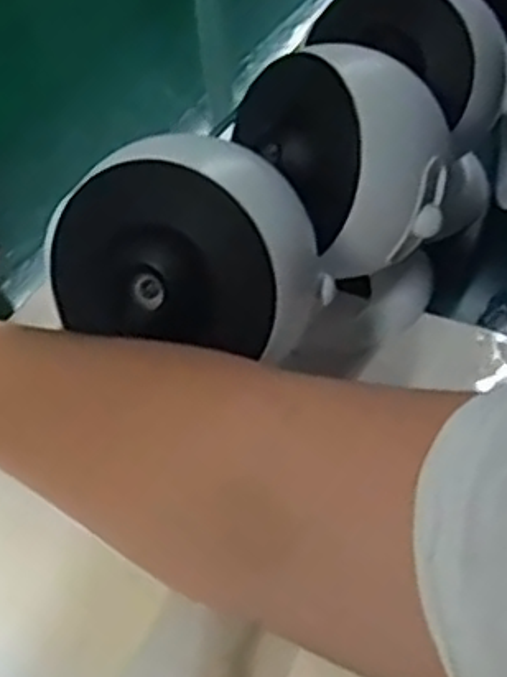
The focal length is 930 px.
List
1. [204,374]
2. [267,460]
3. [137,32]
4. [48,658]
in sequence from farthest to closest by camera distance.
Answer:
[137,32]
[48,658]
[204,374]
[267,460]

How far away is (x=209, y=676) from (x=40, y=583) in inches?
3.33

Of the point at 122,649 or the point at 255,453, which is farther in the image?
the point at 122,649

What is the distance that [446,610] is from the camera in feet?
0.802

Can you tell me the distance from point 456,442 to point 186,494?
8.9 cm

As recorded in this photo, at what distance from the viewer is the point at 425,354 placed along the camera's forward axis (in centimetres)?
48.5

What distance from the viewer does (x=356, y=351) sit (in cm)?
48.5

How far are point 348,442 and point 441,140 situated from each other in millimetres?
215

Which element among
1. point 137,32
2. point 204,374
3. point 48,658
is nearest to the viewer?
point 204,374

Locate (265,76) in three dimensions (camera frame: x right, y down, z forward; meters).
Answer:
(0.007, -0.135, 0.469)

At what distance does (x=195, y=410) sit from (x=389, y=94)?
21.1 centimetres

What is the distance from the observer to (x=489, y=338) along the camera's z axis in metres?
0.486

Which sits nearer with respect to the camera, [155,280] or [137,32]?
[155,280]

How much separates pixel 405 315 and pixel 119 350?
19.2 centimetres

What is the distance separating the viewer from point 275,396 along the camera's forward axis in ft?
0.976

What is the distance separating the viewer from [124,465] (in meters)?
0.318

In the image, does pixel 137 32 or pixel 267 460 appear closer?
pixel 267 460

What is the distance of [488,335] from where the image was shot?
19.21 inches

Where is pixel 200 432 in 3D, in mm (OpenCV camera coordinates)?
(-17, 29, 302)

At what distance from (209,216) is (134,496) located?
11.8 cm

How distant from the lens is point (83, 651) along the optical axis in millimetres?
353

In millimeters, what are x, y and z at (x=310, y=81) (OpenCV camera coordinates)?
(27, -122, 432)

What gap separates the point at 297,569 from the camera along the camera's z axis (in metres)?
0.283
